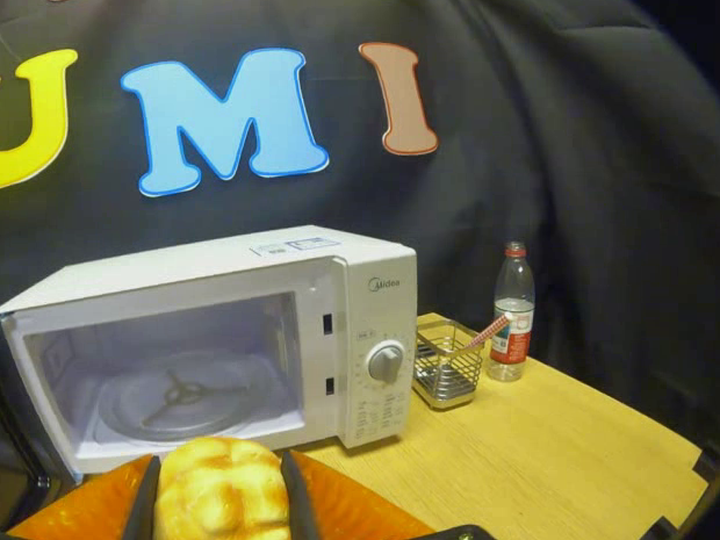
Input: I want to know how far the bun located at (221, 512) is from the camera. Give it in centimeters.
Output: 8.6 centimetres
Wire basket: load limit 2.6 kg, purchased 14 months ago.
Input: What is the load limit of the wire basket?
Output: 2.6 kg
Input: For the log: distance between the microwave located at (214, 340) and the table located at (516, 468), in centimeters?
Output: 45.7 centimetres
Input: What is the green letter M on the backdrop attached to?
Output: The M is blue, on dark fabric.
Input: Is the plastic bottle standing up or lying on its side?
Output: It's standing upright.
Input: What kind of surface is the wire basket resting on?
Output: A light wooden tabletop.
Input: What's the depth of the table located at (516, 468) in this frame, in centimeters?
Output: 33.8 centimetres
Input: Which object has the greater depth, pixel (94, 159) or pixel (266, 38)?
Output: Pixel (266, 38)
